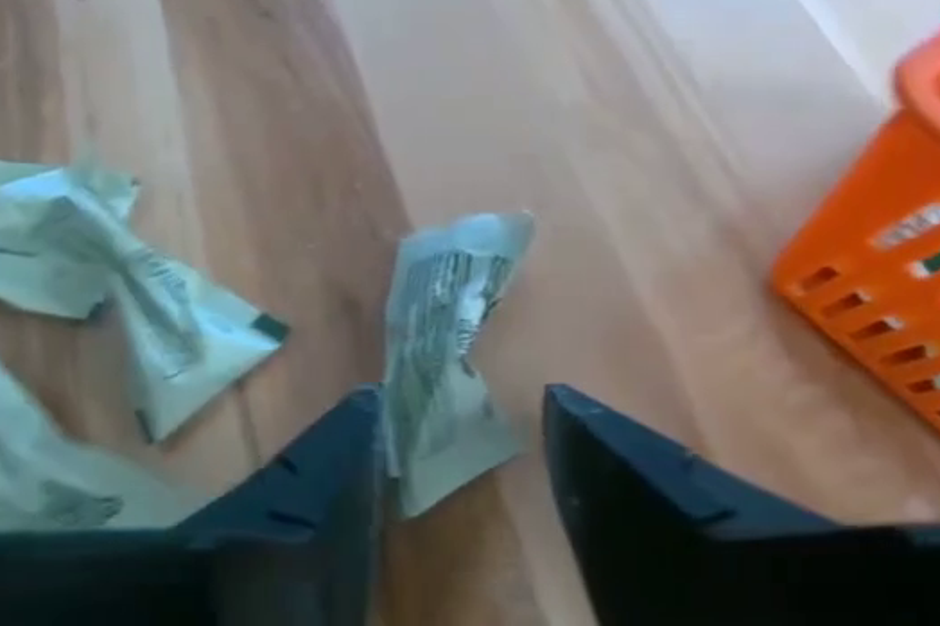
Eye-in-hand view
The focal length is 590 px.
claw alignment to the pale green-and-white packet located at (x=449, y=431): Left 0.4 centimeters, down 0.3 centimeters
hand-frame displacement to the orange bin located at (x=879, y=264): Right 7.2 centimeters, up 2.7 centimeters, forward 0.2 centimeters
